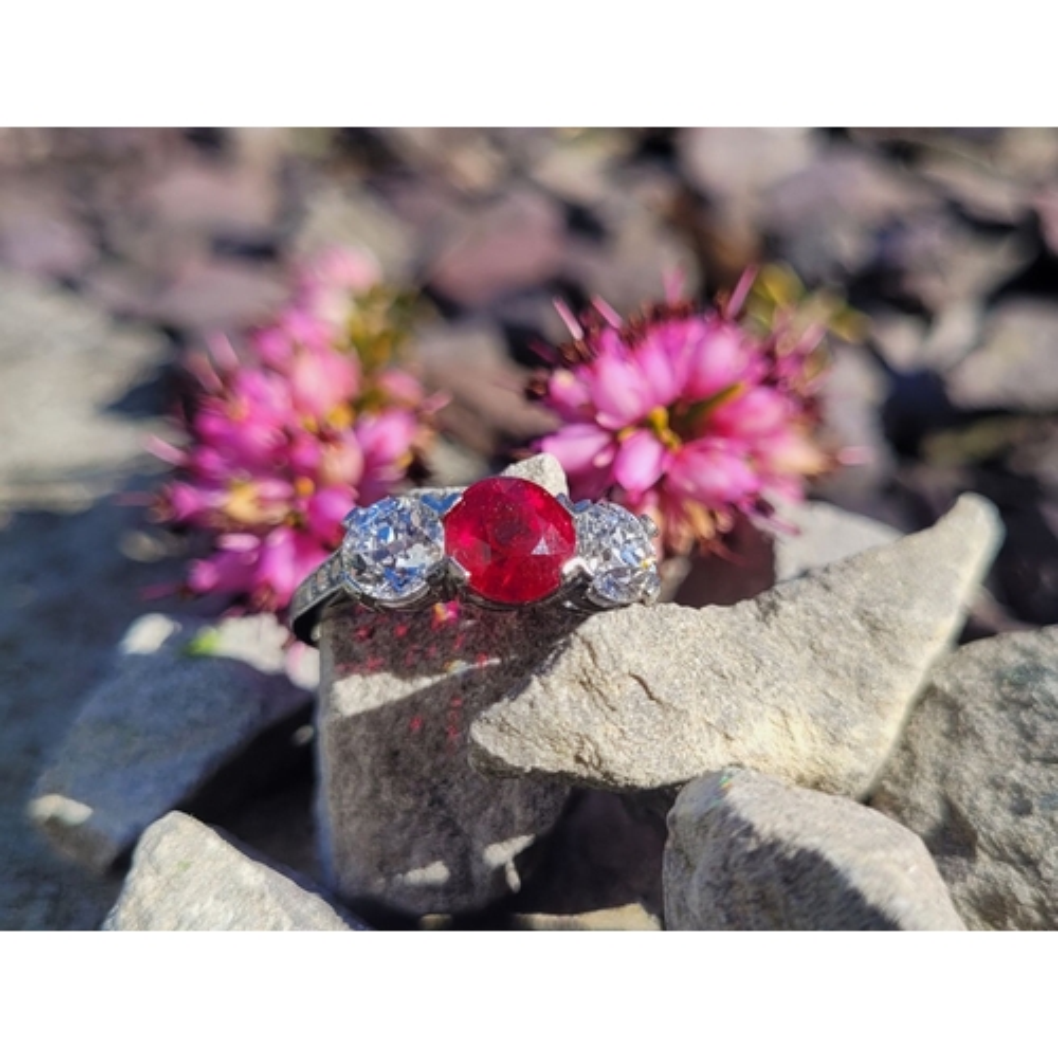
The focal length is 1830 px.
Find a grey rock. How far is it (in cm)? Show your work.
Position in the image: (752, 673)
Edges: (477, 762), (972, 593)
Apparent size = √((972 − 477)² + (762 − 593)²) = 523 px
Real size ≈ 2.9 cm
Depth = focal length × real size / apparent size = 1830 × 2.9 / 523 = 10.1 cm
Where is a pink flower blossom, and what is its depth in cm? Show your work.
Position in the image: (293, 439)
Edges: (221, 591), (373, 265)
Apparent size = √((373 − 221)² + (591 − 265)²) = 360 px
Real size ≈ 2.3 cm
Depth = focal length × real size / apparent size = 1830 × 2.3 / 360 = 11.7 cm
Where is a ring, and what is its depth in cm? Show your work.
Position in the image: (485, 553)
Edges: (299, 587), (654, 536)
Apparent size = √((654 − 299)² + (587 − 536)²) = 359 px
Real size ≈ 2.0 cm
Depth = focal length × real size / apparent size = 1830 × 2.0 / 359 = 10.2 cm
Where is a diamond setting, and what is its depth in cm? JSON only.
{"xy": [392, 551], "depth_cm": 10.2}
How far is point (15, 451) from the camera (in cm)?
15.3
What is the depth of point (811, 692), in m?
0.101
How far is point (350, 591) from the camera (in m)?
0.102
